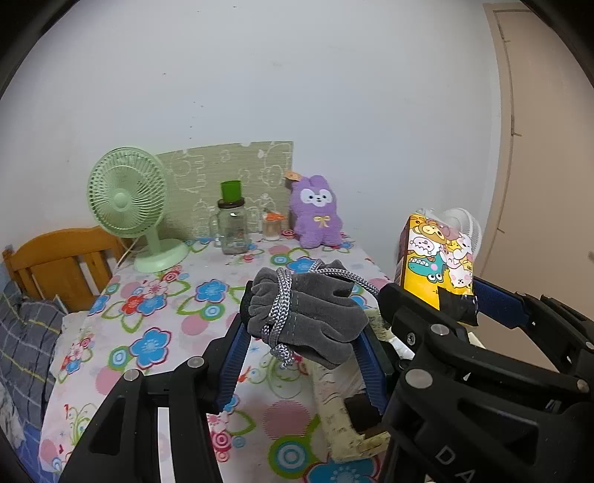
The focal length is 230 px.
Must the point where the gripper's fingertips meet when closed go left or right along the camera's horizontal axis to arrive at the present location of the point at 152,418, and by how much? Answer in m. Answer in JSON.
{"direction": "left", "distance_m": 0.050}

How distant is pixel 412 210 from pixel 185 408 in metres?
0.935

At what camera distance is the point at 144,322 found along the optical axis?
353mm

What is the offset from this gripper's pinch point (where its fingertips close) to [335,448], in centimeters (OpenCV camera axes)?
(3.3, 13.6, 2.3)

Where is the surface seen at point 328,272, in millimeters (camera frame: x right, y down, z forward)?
(15, 6, 116)

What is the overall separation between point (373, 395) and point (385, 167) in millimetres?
784

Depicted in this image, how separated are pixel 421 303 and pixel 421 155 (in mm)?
849

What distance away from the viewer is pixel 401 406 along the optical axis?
1.71 inches

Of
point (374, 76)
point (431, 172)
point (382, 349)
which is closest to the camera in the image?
point (382, 349)

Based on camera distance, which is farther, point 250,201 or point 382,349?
point 250,201

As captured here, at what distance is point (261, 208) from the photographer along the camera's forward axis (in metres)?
0.688

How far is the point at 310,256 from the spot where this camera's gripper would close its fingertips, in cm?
45.1

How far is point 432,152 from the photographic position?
0.705m

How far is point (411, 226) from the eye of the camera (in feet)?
0.431

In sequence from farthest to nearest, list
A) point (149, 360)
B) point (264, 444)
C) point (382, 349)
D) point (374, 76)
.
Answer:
point (374, 76) > point (149, 360) > point (264, 444) > point (382, 349)

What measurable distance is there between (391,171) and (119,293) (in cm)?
89.9

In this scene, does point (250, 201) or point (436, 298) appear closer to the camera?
point (436, 298)

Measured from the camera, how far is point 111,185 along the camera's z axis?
338 millimetres

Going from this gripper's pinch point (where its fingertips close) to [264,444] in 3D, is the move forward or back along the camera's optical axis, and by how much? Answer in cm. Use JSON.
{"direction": "forward", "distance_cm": 6.6}

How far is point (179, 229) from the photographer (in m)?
0.652

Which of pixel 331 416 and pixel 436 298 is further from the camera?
pixel 331 416

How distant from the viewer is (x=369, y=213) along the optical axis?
2.563ft

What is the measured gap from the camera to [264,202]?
2.238 ft

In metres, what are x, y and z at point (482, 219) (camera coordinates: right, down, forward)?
(0.970, -0.214, 0.909)

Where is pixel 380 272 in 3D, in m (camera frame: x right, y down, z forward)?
(0.191, 0.029, 0.516)

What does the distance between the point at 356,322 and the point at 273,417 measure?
0.218 metres

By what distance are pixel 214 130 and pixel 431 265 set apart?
0.645 metres
